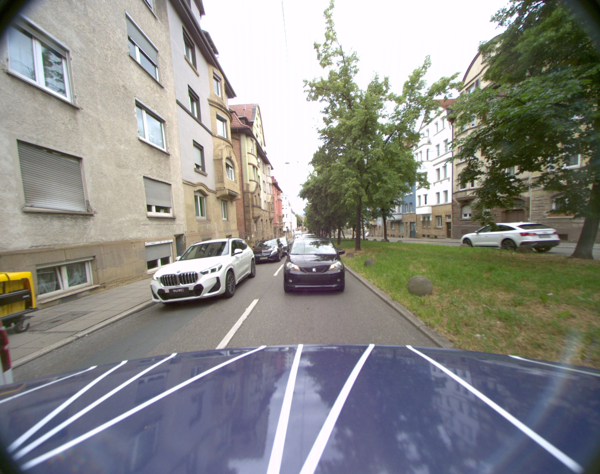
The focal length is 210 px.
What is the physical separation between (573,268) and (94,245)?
13.9 metres

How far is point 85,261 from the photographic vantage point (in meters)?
6.33

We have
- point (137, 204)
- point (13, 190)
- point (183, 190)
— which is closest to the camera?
point (13, 190)

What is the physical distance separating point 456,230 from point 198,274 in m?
29.5

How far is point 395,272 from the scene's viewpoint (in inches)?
262

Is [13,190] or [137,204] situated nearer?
[13,190]

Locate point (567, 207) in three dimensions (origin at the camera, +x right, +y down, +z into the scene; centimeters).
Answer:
(703, -84, 557)

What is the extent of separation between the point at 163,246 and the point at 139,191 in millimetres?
2575

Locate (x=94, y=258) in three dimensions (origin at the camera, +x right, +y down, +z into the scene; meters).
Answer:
(-6.45, 0.60, 6.57)

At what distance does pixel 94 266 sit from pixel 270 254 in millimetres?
7289

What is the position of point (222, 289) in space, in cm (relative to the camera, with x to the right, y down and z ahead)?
(-192, 121, 514)

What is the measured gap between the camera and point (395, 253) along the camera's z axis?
11.2 m

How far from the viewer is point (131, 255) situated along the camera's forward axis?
7.96m

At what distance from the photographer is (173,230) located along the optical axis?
1067 cm

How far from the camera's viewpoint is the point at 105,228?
7.07 m

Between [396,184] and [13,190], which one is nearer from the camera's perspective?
[13,190]

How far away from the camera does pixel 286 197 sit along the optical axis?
75.4 m

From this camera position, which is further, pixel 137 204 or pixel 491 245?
pixel 491 245

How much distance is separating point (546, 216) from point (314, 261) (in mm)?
6777

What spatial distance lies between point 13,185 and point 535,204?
91.5 ft

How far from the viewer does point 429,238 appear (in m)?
30.0

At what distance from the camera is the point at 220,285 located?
506 cm

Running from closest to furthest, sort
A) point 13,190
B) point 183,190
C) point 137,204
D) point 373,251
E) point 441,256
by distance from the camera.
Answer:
point 13,190, point 137,204, point 441,256, point 183,190, point 373,251
